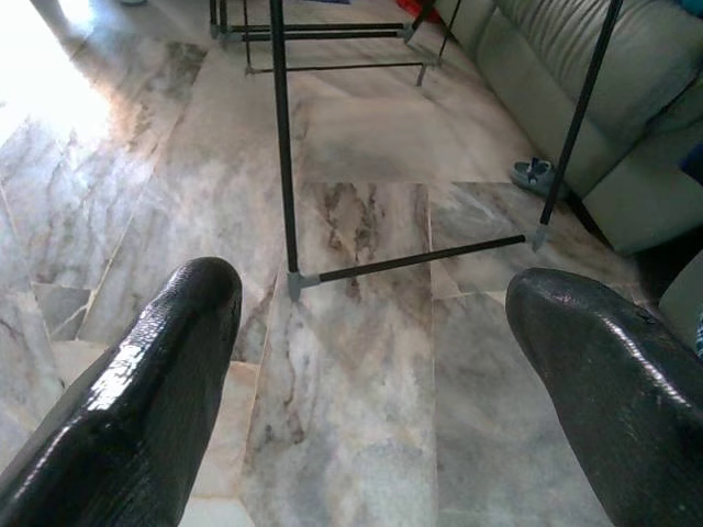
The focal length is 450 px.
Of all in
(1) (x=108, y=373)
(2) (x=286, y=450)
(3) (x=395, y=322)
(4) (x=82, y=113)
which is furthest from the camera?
(4) (x=82, y=113)

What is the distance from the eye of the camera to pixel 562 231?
1027 millimetres

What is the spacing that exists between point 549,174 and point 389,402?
67.6 centimetres

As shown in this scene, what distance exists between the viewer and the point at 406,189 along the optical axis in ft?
3.332

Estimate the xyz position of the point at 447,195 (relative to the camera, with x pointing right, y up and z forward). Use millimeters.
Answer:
(211, 160, 1027)

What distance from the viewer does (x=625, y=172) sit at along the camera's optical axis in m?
0.889

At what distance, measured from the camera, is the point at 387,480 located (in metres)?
0.679

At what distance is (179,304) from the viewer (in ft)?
0.246

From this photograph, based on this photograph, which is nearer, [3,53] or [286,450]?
[286,450]

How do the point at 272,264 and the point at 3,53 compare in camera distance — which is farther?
the point at 3,53

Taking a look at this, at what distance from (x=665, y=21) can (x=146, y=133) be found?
102.3 cm

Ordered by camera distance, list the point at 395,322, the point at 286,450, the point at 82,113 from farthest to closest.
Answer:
the point at 82,113
the point at 395,322
the point at 286,450

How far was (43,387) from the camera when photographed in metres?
0.671

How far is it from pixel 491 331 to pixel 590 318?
81.7cm

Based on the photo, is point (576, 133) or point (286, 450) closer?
point (286, 450)

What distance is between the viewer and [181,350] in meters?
0.067

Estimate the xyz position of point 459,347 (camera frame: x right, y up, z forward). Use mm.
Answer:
(191, -153, 822)

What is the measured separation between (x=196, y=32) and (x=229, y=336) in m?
1.344

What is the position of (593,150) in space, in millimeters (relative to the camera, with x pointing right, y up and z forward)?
(498, 240, 927)

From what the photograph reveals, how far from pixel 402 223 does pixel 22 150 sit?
794 mm

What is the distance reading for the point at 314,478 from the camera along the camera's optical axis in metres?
0.664

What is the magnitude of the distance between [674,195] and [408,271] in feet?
1.690

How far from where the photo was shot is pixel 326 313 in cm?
81.3
